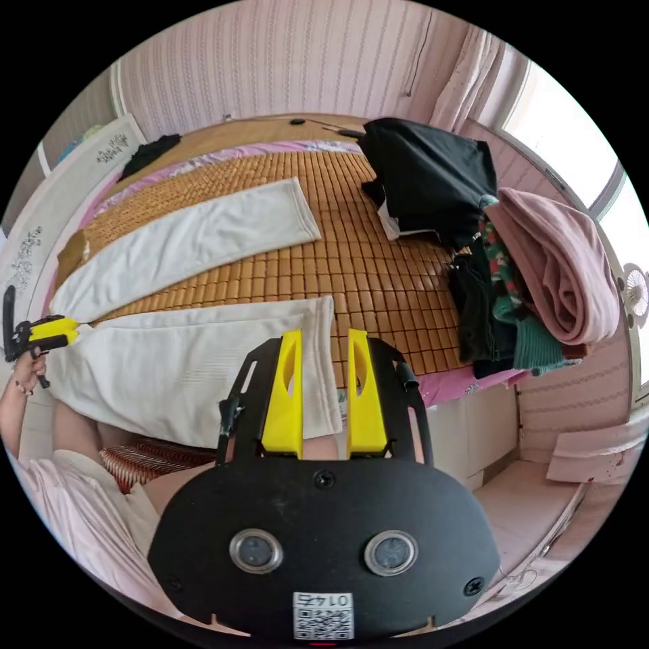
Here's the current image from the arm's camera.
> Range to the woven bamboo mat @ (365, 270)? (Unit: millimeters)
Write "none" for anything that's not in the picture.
384
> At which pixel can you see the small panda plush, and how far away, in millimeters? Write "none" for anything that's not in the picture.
none
